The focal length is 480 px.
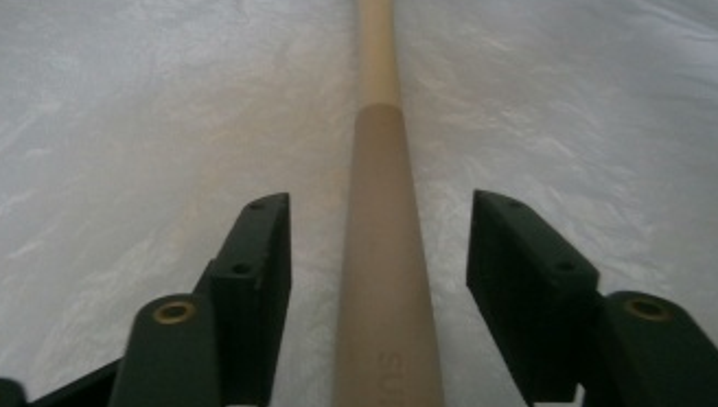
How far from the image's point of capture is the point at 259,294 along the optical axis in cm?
7.3

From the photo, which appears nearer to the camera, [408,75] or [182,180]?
[182,180]

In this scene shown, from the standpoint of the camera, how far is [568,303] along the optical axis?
0.07 meters

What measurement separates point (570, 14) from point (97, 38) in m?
0.22

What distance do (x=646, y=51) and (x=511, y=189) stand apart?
10.8 cm

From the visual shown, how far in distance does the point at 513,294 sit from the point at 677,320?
0.02 m

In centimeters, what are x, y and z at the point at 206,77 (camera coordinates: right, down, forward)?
(-6.3, -5.2, 19.3)

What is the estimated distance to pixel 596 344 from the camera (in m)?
0.07

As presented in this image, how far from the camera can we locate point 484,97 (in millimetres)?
193

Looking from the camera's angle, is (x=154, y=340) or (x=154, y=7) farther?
(x=154, y=7)

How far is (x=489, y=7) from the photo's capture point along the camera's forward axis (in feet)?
0.76

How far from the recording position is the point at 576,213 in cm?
16.0

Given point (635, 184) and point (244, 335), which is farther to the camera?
point (635, 184)

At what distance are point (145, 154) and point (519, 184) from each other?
13.2 centimetres

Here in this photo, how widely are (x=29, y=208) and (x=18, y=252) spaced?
17 millimetres

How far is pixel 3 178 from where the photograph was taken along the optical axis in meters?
0.16

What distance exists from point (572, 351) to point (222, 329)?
0.171 ft

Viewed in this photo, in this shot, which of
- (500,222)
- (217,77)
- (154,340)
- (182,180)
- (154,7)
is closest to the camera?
(154,340)

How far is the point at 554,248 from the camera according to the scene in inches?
3.06

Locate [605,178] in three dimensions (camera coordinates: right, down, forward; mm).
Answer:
(86, -9, 170)

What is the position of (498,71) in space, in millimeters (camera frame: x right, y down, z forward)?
(58, -56, 203)

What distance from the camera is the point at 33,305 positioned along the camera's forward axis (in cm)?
13.0

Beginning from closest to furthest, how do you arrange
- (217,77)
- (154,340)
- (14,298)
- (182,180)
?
(154,340) < (14,298) < (182,180) < (217,77)
